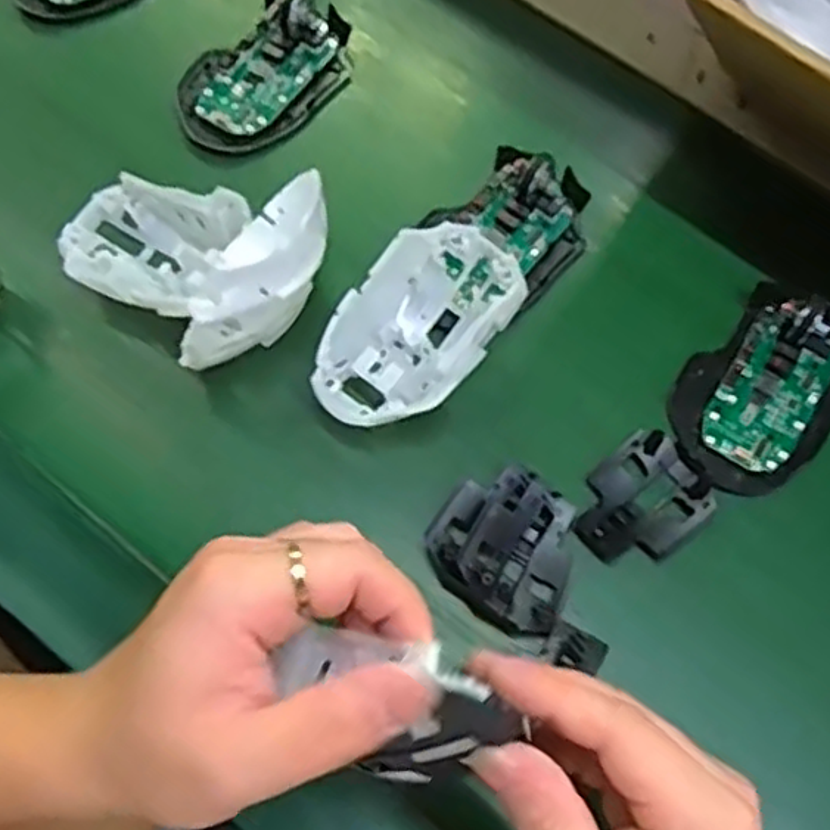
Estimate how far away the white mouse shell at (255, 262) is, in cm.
41.5
